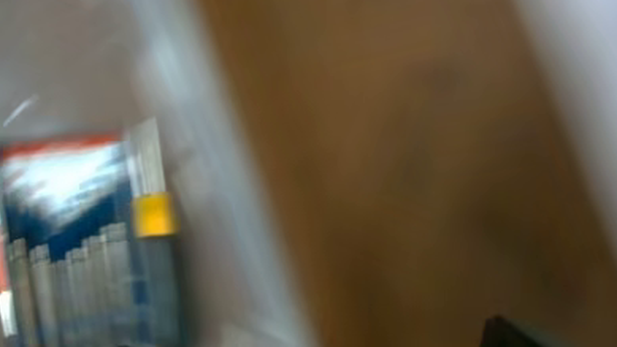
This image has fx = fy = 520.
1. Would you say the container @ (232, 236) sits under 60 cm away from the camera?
Yes.
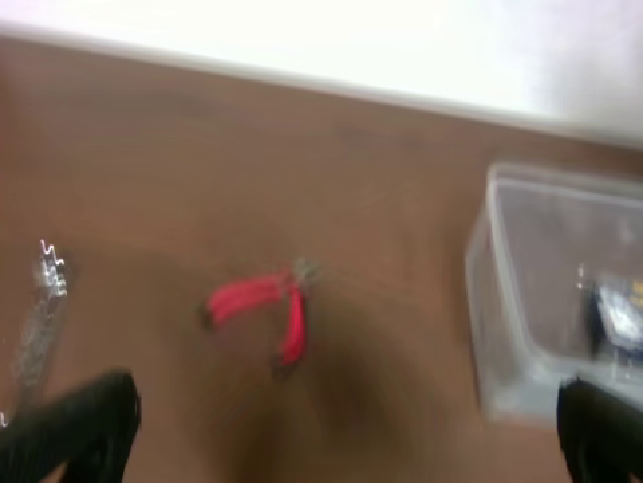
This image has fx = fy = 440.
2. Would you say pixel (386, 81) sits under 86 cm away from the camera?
Yes.
